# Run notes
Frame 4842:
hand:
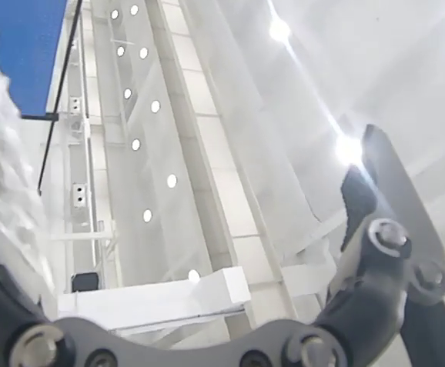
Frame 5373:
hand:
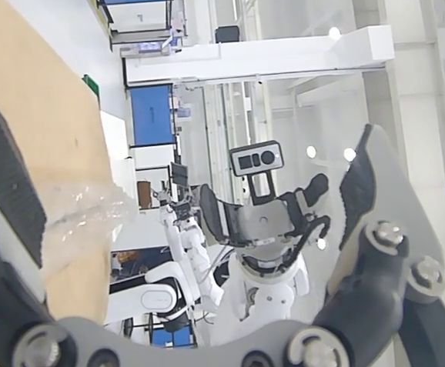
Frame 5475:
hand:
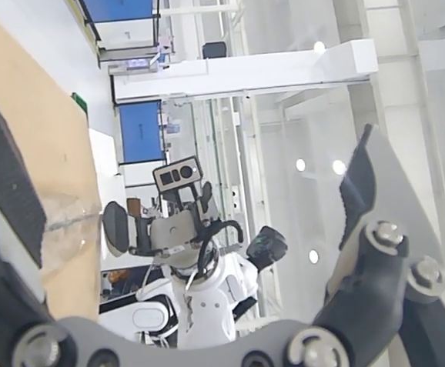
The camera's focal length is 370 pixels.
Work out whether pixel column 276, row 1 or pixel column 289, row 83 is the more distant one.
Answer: Pixel column 276, row 1.
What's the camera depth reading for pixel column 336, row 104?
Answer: 6.21m.
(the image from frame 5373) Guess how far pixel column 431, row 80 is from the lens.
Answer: 4.94m.
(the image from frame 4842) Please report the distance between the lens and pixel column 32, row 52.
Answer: 2.36m.
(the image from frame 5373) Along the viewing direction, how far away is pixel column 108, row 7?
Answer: 4.64m.
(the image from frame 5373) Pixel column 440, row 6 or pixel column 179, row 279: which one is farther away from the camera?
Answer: Pixel column 440, row 6.
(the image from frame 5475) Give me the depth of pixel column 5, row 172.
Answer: 0.09m.
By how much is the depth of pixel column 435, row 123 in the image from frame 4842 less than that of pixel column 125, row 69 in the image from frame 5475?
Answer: 1.70m.
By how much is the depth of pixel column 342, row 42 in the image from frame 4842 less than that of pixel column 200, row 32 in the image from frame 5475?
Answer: 1.74m.
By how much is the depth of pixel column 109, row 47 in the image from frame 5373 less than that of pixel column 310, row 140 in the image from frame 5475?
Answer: 1.70m.
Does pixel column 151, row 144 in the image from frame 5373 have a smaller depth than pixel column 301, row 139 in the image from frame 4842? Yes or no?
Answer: No.
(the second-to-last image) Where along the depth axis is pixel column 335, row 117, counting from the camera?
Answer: 6.50m.
